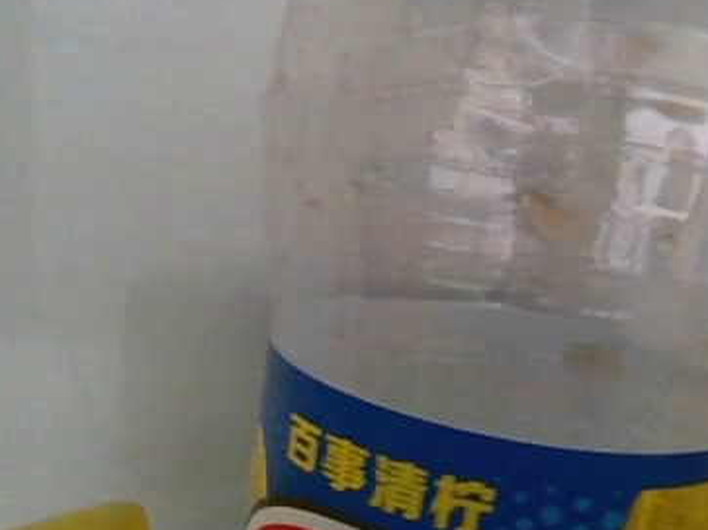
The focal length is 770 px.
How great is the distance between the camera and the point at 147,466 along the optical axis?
125 millimetres

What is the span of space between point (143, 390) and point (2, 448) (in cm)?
2.4

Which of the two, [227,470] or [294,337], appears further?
[227,470]

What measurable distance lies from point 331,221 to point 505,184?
25mm

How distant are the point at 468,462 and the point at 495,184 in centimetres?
3.7

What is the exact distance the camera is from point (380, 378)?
0.251ft

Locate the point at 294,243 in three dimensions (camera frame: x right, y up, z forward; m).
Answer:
(-0.009, 0.003, 0.116)

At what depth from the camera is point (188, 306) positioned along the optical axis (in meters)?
0.121

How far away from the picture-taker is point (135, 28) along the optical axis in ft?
0.373

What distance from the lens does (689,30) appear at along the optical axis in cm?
10.5

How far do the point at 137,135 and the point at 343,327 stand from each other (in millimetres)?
52

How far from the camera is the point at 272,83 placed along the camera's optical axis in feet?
0.377

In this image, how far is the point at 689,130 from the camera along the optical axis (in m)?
0.103

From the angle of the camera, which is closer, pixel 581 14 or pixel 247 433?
pixel 581 14

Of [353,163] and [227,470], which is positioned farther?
[227,470]

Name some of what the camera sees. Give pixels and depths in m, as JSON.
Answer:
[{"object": "blue-labelled bottle", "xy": [540, 374], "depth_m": 0.073}]

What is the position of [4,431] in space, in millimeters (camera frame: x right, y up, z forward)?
(-54, -26, 124)

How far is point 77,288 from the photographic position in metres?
0.120
